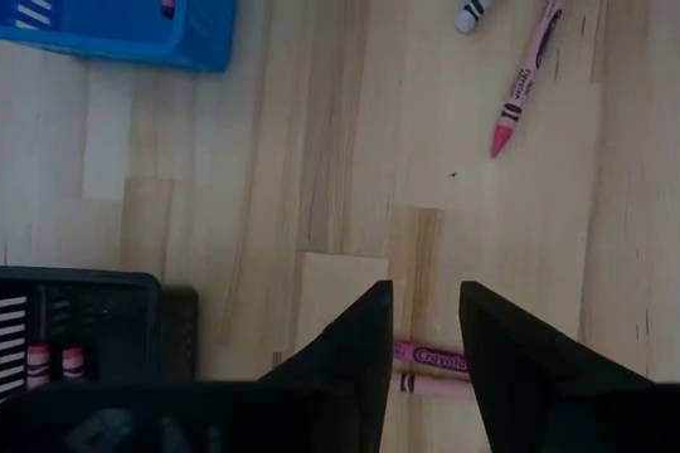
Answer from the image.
**Question:** Right or left — which way should the gripper go to line up with the magenta crayon at pixel (524, 82)?
[1] right
[2] left
**Answer:** 1

**Question:** right or left: where does the magenta crayon at pixel (524, 82) have to go to get to the pink crayon at pixel (412, 352)?
[1] right
[2] left
**Answer:** 2

**Question:** Does pushing the gripper 0.18 metres ahead make its fingertips overshoot the magenta crayon at pixel (524, 82)?
[1] No
[2] Yes
**Answer:** 2

